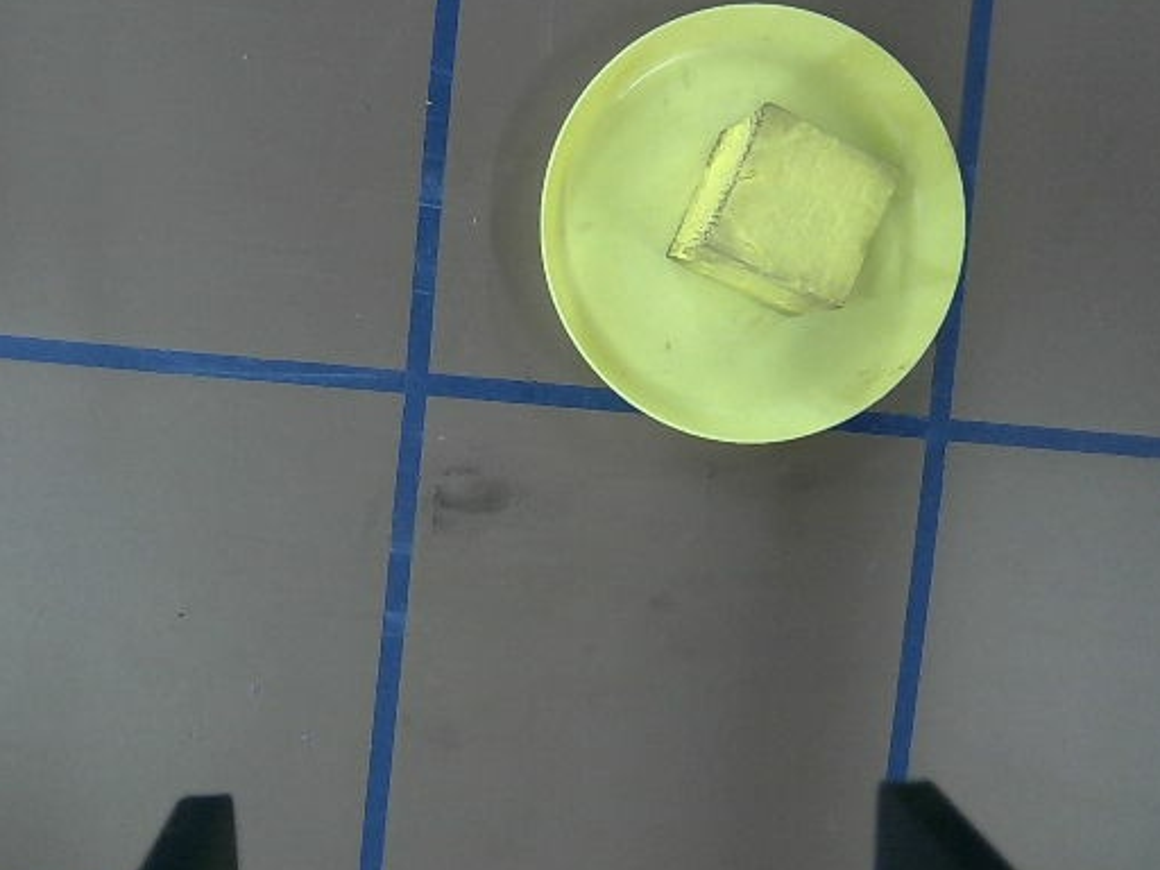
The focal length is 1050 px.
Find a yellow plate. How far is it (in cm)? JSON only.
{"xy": [719, 365], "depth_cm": 46.2}
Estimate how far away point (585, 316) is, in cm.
45.2
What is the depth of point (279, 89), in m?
0.44
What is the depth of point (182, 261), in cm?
44.5
